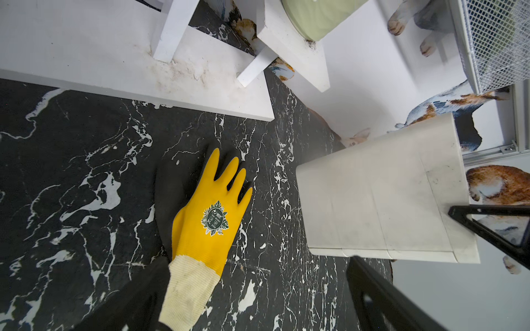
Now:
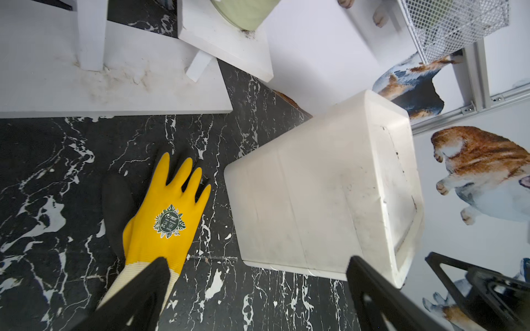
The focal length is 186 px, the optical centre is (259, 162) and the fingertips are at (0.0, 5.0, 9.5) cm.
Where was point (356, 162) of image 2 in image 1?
[443, 162]
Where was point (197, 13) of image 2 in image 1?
[274, 16]
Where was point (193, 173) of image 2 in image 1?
[239, 173]
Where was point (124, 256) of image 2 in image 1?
[172, 247]
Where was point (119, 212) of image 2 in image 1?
[170, 200]
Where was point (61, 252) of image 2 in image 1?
[112, 232]
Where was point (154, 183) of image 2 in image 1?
[205, 176]
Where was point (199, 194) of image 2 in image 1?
[242, 196]
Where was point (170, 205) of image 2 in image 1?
[217, 201]
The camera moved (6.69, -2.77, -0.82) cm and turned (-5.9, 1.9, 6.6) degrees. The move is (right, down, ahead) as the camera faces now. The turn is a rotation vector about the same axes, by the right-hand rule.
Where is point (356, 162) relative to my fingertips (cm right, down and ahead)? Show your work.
Same point in image 1: (443, 162)
Lens distortion: small
Corrected for the turn = (443, 162) rotated by (5.9, -1.9, -6.6) degrees = (431, 123)
Shift in x = 431 − 356 = 75 px
Pixels from centre = 431 − 259 = 172 px
Depth = (focal length × move right − pixels from centre × move ahead) ÷ shift = (186 × 6.69 − 172 × (-0.82)) ÷ 75 = (1244.34 − (-141.04)) ÷ 75 = 1385.38 ÷ 75 = 18.5 cm
Right of the camera = (x − centre x) × depth ÷ focal length = (356 − 259) × 18.5 ÷ 186 = 9.6 cm
Down from the camera = (y − centre y) × depth ÷ focal length = (162 − 162) × 18.5 ÷ 186 = 0.0 cm
Offset = (right, down, depth) − fingertips = (9.6, 0.0, 18.5) − (0.0, 5.0, 9.5) = (9.6, -5.0, 9.0) cm
Is that point where the fingertips would close? no
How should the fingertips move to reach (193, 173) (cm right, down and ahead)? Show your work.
Same point in image 1: (239, 173)
Lens distortion: small
Corrected for the turn = (239, 173) rotated by (5.9, -1.9, -6.6) degrees = (233, 156)
Shift in x = 233 − 193 = 40 px
Pixels from centre = 233 − 259 = -26 px
Depth = (focal length × move right − pixels from centre × move ahead) ÷ shift = (186 × 6.69 − (-26) × (-0.82)) ÷ 40 = (1244.34 − 21.32) ÷ 40 = 1223.02 ÷ 40 = 30.6 cm
Right of the camera ≈ -10.7 cm
Down from the camera ≈ 1.7 cm
Offset = (right, down, depth) − fingertips = (-10.7, 1.7, 30.6) − (0.0, 5.0, 9.5) = (-10.7, -3.3, 21.1) cm
Is that point where the fingertips would close? no
